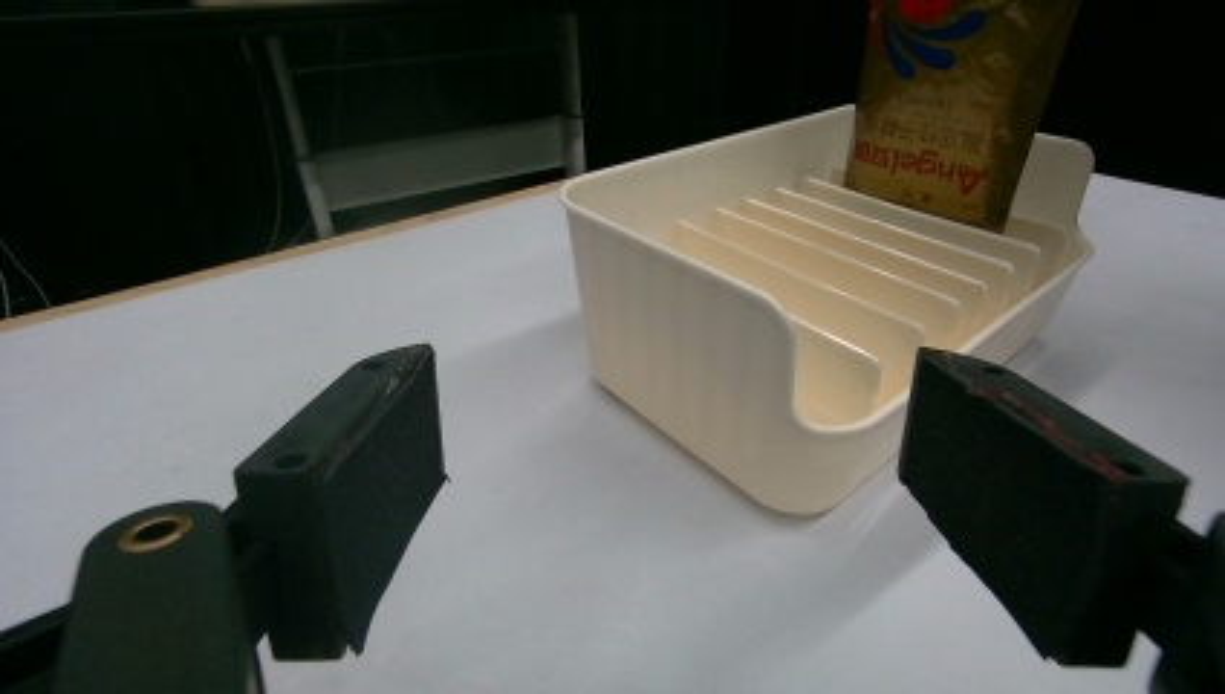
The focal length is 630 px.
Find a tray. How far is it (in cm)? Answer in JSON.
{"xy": [781, 339], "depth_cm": 18.4}
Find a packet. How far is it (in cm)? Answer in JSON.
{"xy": [963, 56], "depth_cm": 27.7}
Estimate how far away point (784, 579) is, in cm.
20.9
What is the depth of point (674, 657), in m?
0.186
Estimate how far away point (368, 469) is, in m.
0.074
